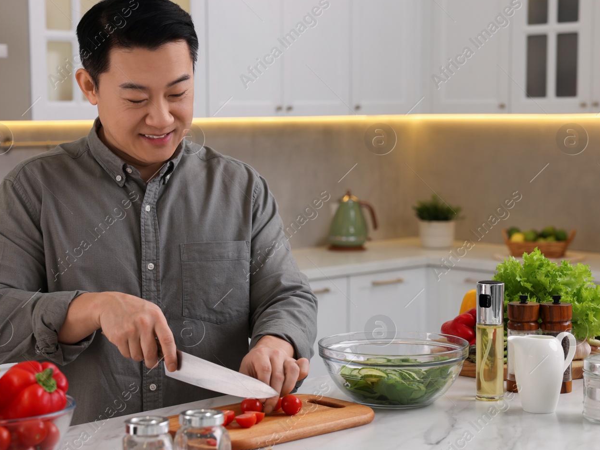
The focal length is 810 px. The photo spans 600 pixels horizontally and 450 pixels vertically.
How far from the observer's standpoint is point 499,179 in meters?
4.14

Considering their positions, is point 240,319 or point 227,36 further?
point 227,36

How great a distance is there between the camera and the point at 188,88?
5.02ft

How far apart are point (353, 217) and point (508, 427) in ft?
8.58

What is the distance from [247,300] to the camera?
68.3 inches

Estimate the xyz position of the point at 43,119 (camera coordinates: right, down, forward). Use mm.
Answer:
(-898, -371, 2818)

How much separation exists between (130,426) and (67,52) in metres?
2.13

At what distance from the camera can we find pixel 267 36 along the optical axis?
3.39 m

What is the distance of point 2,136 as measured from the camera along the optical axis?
3.03 meters

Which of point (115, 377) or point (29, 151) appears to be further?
point (29, 151)

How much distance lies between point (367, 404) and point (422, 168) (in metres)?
3.19

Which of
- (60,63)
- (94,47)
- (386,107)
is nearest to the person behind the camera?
(94,47)

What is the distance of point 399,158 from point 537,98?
0.98m

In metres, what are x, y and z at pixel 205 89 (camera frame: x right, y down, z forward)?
(-0.38, -0.54, 3.22)

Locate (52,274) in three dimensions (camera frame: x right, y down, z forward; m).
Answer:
(-0.48, 0.10, 1.57)

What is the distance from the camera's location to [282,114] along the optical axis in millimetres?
3527

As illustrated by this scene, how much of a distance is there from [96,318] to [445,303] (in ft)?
8.64

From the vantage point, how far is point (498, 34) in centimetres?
374

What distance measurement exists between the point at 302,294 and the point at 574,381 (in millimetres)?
570

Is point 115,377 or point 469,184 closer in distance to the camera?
point 115,377

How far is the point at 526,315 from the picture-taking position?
148 cm

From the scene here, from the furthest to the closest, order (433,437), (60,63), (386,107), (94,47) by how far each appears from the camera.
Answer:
(386,107), (60,63), (94,47), (433,437)

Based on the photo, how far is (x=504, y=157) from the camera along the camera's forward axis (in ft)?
13.4
